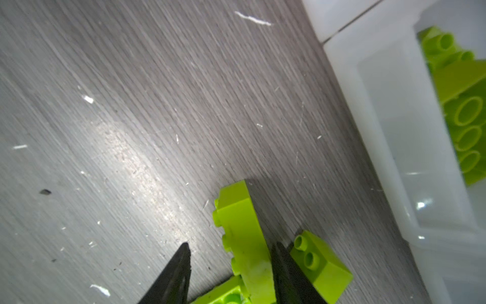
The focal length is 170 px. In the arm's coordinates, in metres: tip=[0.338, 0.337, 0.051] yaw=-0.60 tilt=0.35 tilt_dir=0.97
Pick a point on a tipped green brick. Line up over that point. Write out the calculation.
Tipped green brick: at (244, 237)
Where the gripper would land: (230, 248)
Offset right in the image ~ 0.008 m
Offset up in the image ~ 0.006 m
Image right, in the arm's axes = (cos(yaw), sin(yaw)) = (cos(-0.60), sin(-0.60)) = (0.825, -0.565)
Image up, in the arm's axes = (-sin(yaw), cos(yaw)) = (0.565, 0.825)
Move = offset right * image right + offset up * image up = 0.008 * (0.825, -0.565) + 0.006 * (0.565, 0.825) = (0.010, 0.000) m
Goal = tip + move = (0.338, 0.337) + (0.010, 0.000) = (0.348, 0.337) m
Distance to move = sqrt(0.010**2 + 0.000**2) = 0.010 m
Lined up already (within 0.02 m)? 0.010 < 0.02, so yes
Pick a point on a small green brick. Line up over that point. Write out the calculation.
Small green brick: at (321, 265)
Where the gripper would land: (230, 248)
Offset right in the image ~ 0.054 m
Offset up in the image ~ -0.013 m
Image right, in the arm's axes = (cos(yaw), sin(yaw)) = (cos(-0.60), sin(-0.60)) = (0.825, -0.565)
Image up, in the arm's axes = (-sin(yaw), cos(yaw)) = (0.565, 0.825)
Move = offset right * image right + offset up * image up = 0.054 * (0.825, -0.565) + (-0.013) * (0.565, 0.825) = (0.037, -0.041) m
Goal = tip + move = (0.338, 0.337) + (0.037, -0.041) = (0.375, 0.296) m
Distance to move = sqrt(0.037**2 + (-0.041)**2) = 0.055 m
Lined up already (within 0.02 m)? 0.055 >= 0.02, so no
